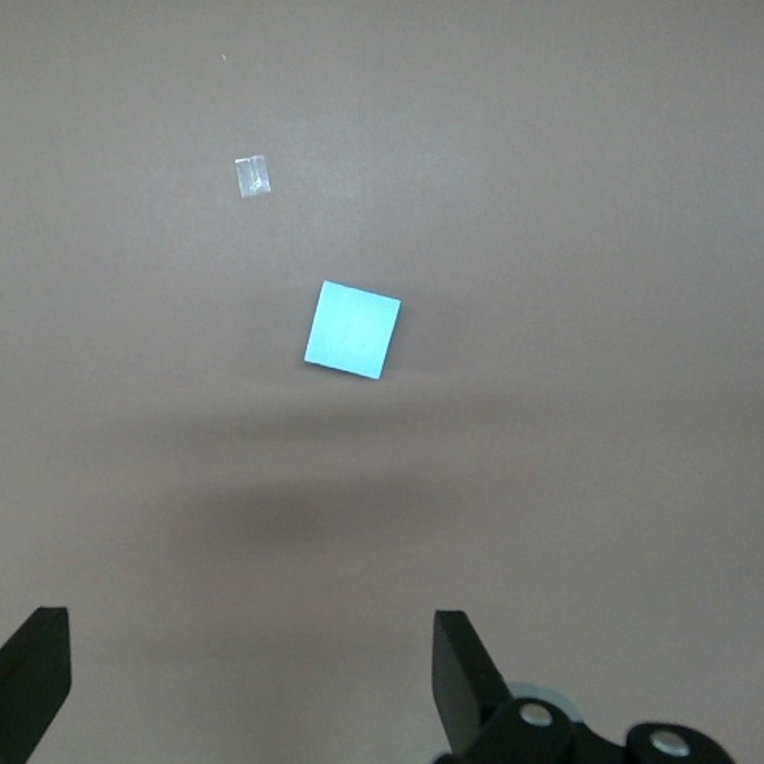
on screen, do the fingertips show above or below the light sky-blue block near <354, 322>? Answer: below
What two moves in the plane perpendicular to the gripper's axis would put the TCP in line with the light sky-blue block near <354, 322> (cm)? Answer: right by 5.7 cm, up by 8.6 cm
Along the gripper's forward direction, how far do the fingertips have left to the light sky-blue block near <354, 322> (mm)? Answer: 326 mm
